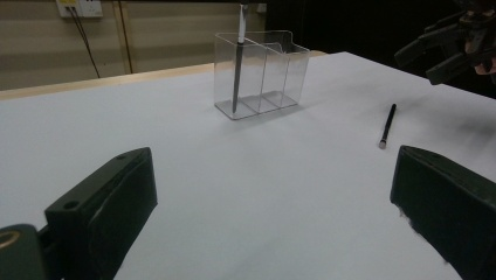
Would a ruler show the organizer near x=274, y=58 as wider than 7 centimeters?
yes
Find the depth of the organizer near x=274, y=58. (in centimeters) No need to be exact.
33 centimeters
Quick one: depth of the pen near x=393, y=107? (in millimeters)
416 millimeters
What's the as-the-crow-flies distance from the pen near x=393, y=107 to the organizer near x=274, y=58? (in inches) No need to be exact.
9 inches
